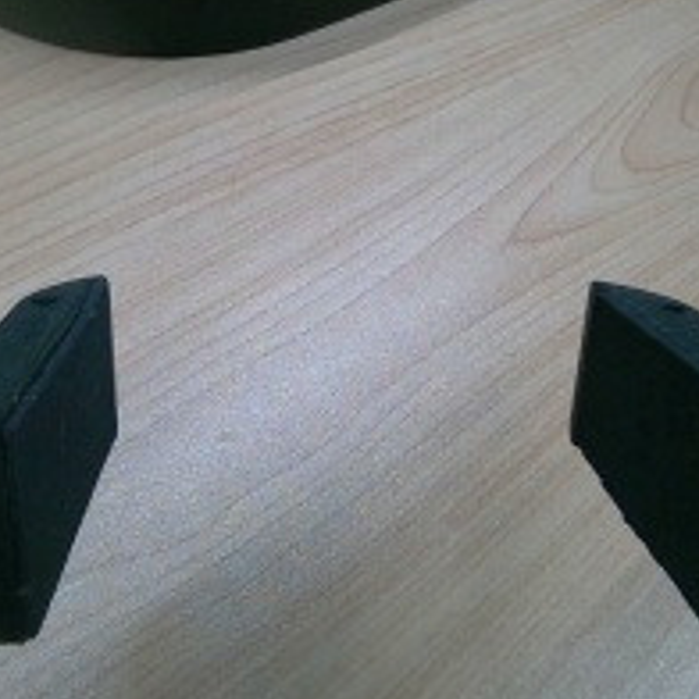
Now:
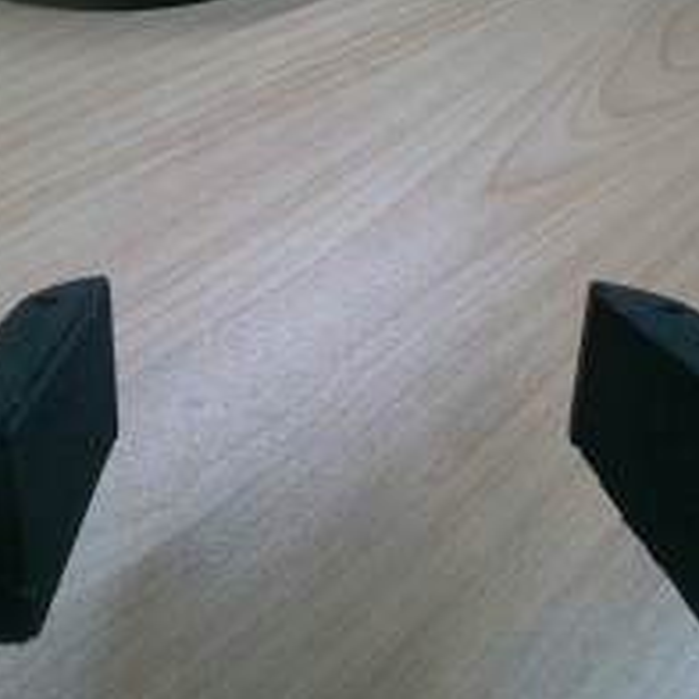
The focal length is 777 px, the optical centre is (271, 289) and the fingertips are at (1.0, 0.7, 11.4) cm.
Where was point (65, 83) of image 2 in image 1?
[110, 126]
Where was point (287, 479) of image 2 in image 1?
[314, 515]
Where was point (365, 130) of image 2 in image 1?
[394, 179]
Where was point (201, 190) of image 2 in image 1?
[237, 233]
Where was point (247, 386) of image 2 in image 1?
[277, 424]
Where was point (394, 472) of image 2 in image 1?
[416, 511]
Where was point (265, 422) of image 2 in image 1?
[294, 459]
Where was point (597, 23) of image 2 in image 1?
[619, 80]
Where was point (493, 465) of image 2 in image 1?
[513, 507]
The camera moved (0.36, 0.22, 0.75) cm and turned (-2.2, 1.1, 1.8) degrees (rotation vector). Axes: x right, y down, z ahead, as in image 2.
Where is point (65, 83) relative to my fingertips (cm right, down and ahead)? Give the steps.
Match in image 1: (110, 126)
Lens distortion: small
Without the rotation = (110, 126) rotated by (2.2, -1.1, -1.8) degrees = (87, 99)
Disparity in x = 87 - 65 = 22 px
Pixels from centre = 87 - 271 = -184 px
Depth = (focal length * move right - pixels from centre * move ahead) / disparity = (777 * 0.36 - (-184) * 0.75) / 22 = (279.72 - (-138)) / 22 = 417.72 / 22 = 19.0 cm
Right of the camera = (x - centre x) * depth / focal length = (65 - 271) * 19.0 / 777 = -5.0 cm
Down from the camera = (y - centre y) * depth / focal length = (83 - 289) * 19.0 / 777 = -5.0 cm
Offset = (right, down, depth) - fingertips = (-5.0, -5.0, 19.0) - (1.0, 0.7, 11.4) = (-6.0, -5.7, 7.6) cm
If I closed now, would that point be between the fingertips? no
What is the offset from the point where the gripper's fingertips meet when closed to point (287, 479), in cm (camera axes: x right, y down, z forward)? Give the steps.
Match in image 1: (314, 515)
Lens distortion: small, but there's too little parallax to triangulate reliably
Estimated depth ≈ 12.9 cm
Right of the camera = (x - centre x) * depth / focal length = (287 - 271) * 12.9 / 777 = 0.3 cm
Down from the camera = (y - centre y) * depth / focal length = (479 - 289) * 12.9 / 777 = 3.2 cm
Offset = (right, down, depth) - fingertips = (0.3, 3.2, 12.9) - (1.0, 0.7, 11.4) = (-0.7, 2.5, 1.5) cm
If I closed now, would that point be between the fingertips? no
